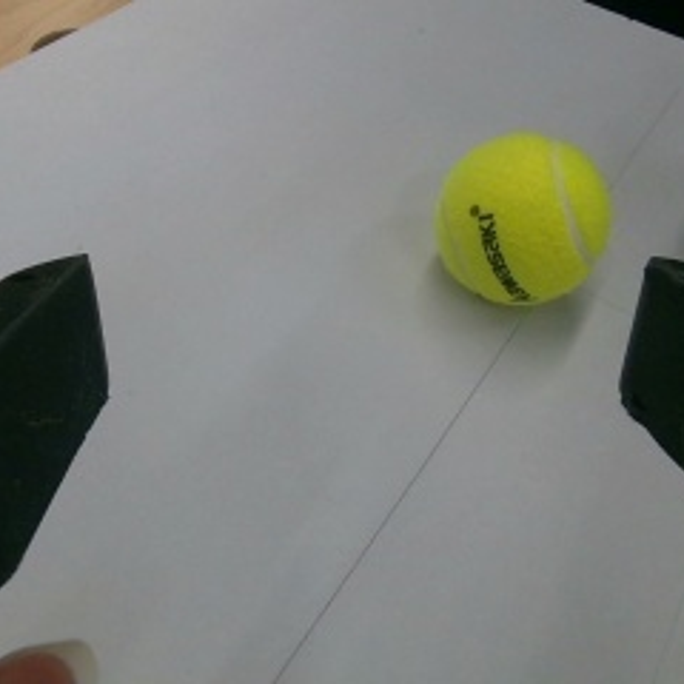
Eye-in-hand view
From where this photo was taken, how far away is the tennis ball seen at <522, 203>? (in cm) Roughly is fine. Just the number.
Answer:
22
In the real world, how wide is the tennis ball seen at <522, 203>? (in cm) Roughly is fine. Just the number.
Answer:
6
